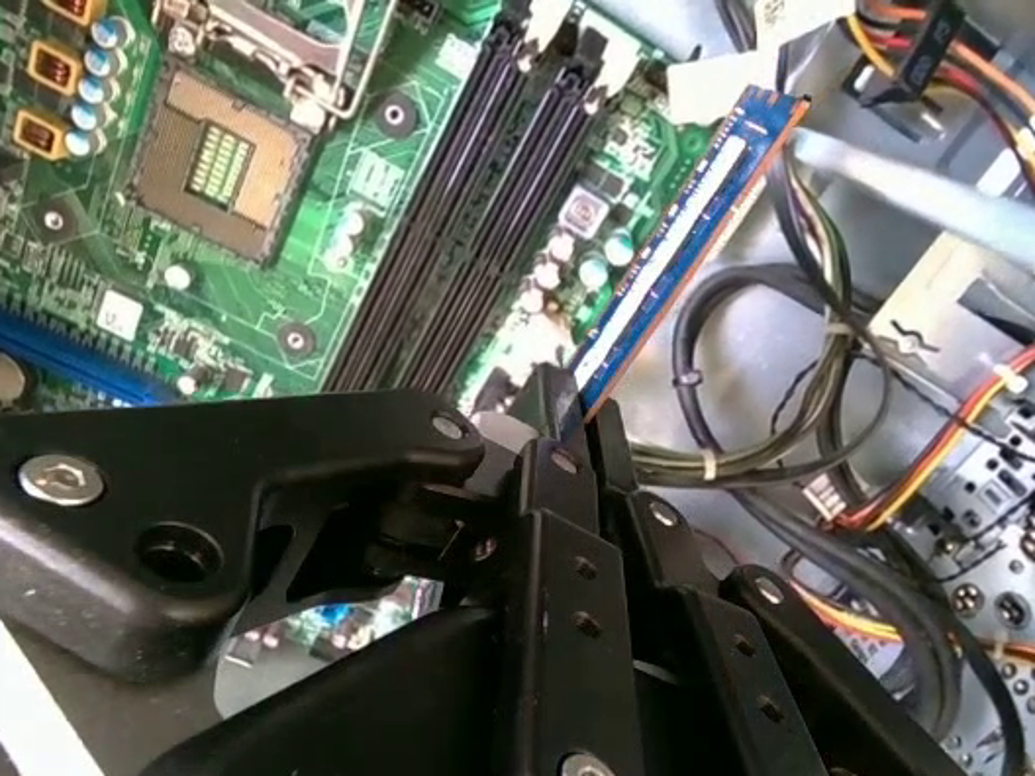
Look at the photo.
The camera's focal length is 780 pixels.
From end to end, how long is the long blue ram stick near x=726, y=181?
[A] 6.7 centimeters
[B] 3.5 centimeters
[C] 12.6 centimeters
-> A
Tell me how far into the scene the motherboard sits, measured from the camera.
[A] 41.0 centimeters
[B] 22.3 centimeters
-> B
